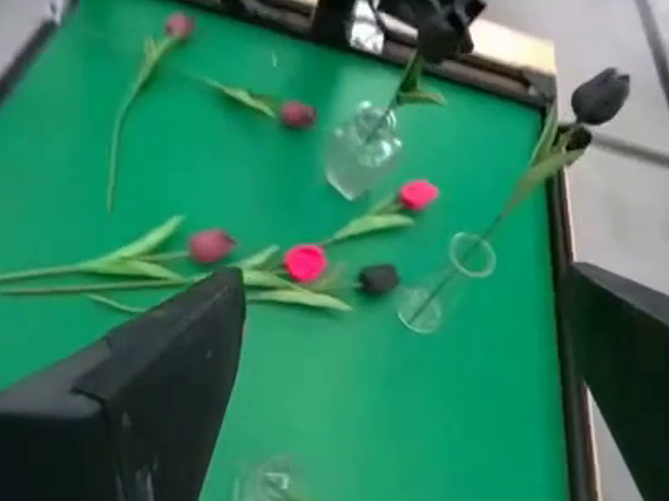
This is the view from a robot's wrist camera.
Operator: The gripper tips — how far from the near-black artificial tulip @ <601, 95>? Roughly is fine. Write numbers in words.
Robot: three hundred fifty-eight millimetres
